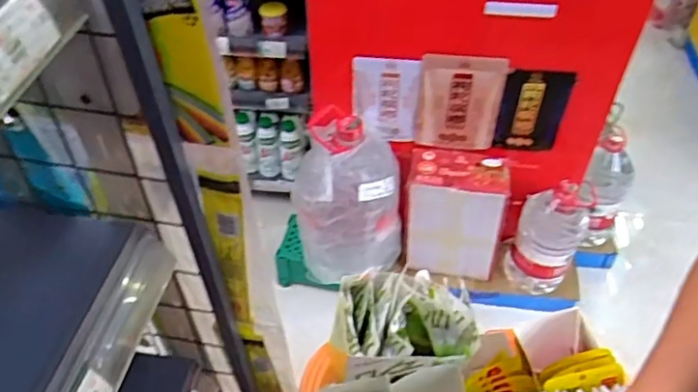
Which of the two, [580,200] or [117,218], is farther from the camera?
[580,200]

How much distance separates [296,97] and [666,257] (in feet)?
4.017

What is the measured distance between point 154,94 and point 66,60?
5.9 cm

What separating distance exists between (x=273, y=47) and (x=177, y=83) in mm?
1191

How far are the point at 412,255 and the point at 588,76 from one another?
0.601 meters

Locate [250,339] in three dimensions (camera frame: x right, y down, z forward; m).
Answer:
(-0.109, 0.159, 0.661)

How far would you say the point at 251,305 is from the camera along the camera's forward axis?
23.62 inches

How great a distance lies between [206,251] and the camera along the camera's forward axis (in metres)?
0.541

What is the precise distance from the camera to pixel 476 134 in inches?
57.38

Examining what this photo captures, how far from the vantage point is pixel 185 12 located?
14.37 inches

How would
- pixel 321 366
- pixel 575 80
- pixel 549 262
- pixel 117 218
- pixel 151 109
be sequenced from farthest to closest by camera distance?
pixel 549 262
pixel 575 80
pixel 321 366
pixel 117 218
pixel 151 109

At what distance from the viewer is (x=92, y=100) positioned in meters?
0.418

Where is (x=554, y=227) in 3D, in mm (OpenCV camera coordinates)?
(511, 78, 1485)

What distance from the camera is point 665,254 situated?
6.033 feet

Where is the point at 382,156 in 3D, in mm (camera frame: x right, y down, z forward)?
(77, -90, 1375)

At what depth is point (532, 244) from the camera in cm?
150.0

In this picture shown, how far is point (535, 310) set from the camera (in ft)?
5.356

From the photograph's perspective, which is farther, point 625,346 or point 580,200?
point 625,346

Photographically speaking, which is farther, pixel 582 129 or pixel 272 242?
pixel 272 242

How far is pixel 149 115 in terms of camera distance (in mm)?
420

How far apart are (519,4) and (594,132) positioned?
0.418m

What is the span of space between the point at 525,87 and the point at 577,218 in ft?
1.209

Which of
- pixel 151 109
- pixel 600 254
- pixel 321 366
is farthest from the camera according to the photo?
pixel 600 254
